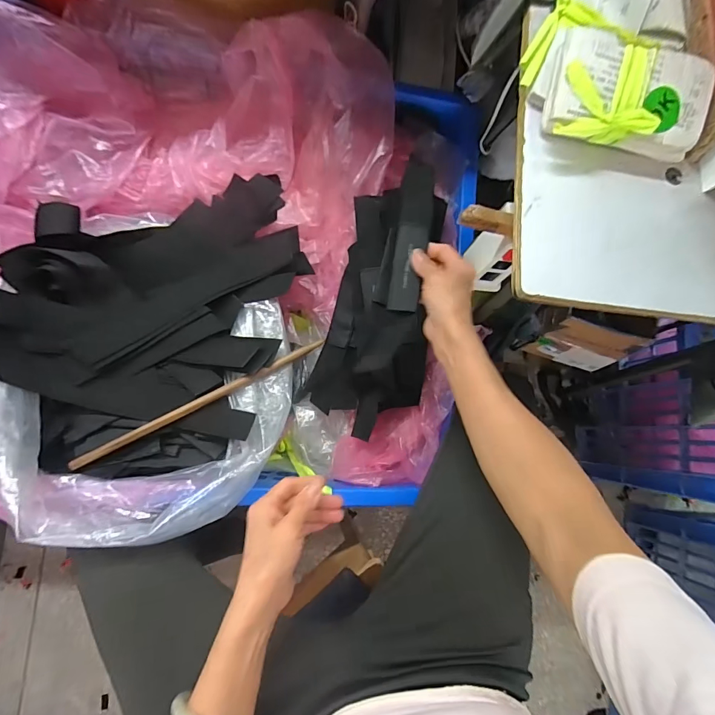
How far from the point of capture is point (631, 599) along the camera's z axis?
0.22m

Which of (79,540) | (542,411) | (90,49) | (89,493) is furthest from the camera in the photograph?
(542,411)

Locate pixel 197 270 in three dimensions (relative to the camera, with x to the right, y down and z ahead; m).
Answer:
(-0.218, -0.114, 0.540)

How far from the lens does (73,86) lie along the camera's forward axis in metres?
0.55

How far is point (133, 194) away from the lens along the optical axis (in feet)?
1.95

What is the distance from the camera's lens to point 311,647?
0.39 metres

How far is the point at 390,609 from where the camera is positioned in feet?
1.36

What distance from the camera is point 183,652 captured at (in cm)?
39.2

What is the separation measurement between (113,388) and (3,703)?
821 millimetres

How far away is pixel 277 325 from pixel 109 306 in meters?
0.21

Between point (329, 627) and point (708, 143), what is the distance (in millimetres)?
551

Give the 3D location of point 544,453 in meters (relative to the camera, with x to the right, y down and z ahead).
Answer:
(0.156, 0.082, 0.325)

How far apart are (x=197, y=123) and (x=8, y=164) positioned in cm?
24.7

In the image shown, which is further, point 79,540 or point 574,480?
point 79,540

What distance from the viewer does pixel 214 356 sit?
1.721 ft

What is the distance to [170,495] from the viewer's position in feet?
1.57

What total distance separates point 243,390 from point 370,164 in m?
0.37

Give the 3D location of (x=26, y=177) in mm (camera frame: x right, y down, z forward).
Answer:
(-451, -242, 549)

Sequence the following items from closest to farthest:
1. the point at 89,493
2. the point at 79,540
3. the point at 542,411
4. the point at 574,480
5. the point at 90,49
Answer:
the point at 574,480
the point at 79,540
the point at 89,493
the point at 90,49
the point at 542,411

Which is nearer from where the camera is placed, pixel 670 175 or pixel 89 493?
pixel 670 175

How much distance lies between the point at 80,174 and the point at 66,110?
7.8cm

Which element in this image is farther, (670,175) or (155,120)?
(155,120)

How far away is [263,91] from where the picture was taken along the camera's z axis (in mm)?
555
